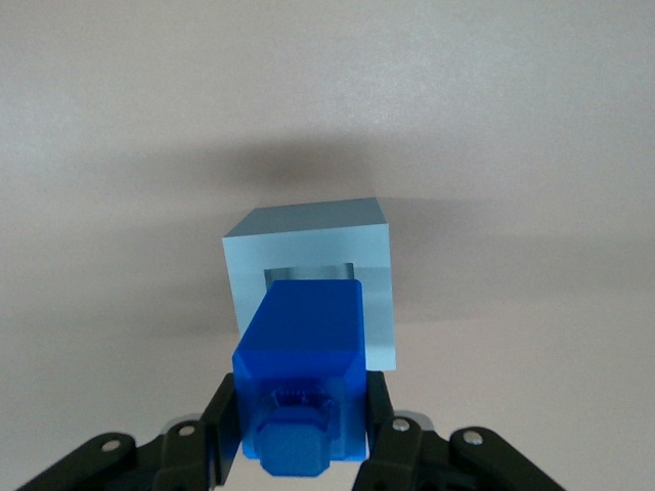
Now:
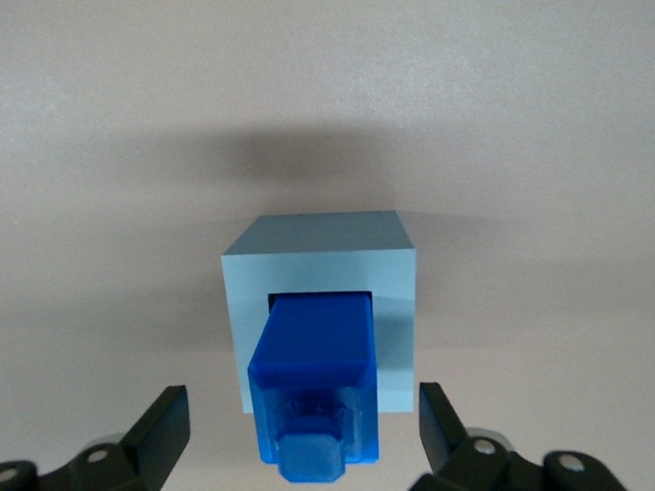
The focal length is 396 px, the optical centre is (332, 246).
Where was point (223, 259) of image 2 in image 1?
[224, 241]
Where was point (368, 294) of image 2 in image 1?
[351, 267]
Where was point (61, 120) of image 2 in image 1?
[76, 130]
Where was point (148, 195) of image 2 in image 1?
[155, 194]
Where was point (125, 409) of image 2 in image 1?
[140, 393]
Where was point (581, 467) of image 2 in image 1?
on the gripper
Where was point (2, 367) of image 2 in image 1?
[28, 359]
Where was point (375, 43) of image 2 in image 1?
[349, 50]
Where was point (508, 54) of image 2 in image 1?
[466, 54]
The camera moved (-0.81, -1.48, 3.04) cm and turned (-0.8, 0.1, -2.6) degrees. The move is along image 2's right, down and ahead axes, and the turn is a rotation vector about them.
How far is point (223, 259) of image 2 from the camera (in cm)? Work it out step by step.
Match in image 1: (224, 241)
Lens distortion: small
With the camera's turn undone = (224, 241) rotated by (0.8, -0.1, 2.6) degrees = (224, 231)
Parallax in y = 231 − 259 = -28 px
Pixels from centre = 231 − 246 = -15 px
Depth = (focal length × move down − pixels from centre × move ahead) ÷ parallax = (396 × (-1.48) − (-15) × 3.04) ÷ (-28) = (-586.08 − (-45.6)) ÷ (-28) = -540.48 ÷ (-28) = 19.3 cm
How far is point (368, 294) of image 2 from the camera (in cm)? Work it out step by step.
Match in image 1: (351, 267)
Lens distortion: small
With the camera's turn undone = (351, 267) rotated by (0.8, -0.1, 2.6) degrees = (349, 262)
Parallax in y = 262 − 294 = -32 px
Pixels from centre = 262 − 246 = 16 px
Depth = (focal length × move down − pixels from centre × move ahead) ÷ parallax = (396 × (-1.48) − 16 × 3.04) ÷ (-32) = (-586.08 − 48.64) ÷ (-32) = -634.72 ÷ (-32) = 19.8 cm
